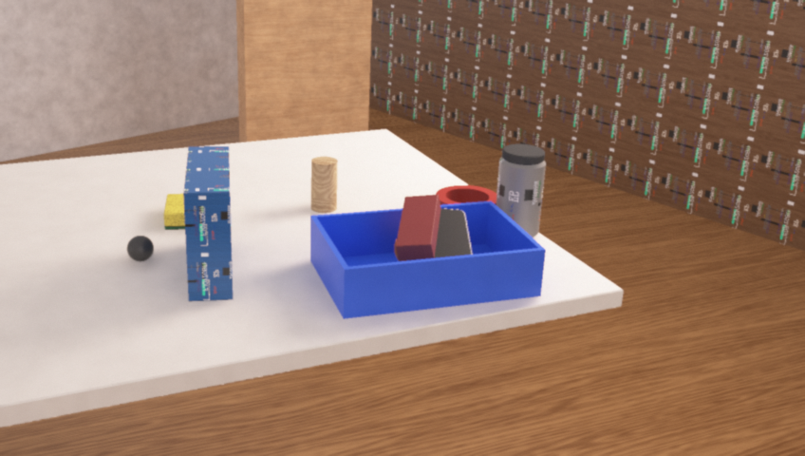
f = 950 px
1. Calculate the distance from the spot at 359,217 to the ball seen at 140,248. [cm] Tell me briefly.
About 33 cm apart.
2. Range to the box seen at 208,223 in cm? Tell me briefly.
Maybe 130 cm.
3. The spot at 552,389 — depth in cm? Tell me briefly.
About 295 cm.
